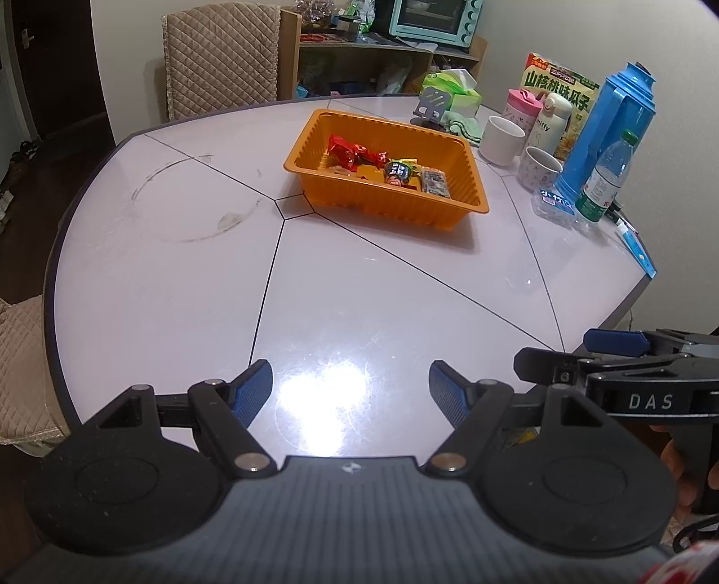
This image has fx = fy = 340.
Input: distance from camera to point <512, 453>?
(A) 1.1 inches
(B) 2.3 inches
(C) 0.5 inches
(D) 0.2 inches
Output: B
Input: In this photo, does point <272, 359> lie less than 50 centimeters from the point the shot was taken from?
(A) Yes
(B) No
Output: A
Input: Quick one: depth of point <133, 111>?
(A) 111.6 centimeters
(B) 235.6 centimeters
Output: A
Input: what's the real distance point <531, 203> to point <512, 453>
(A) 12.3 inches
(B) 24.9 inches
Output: B
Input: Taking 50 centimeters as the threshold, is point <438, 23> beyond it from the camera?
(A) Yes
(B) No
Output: A
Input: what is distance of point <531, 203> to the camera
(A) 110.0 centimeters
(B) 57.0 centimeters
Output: B
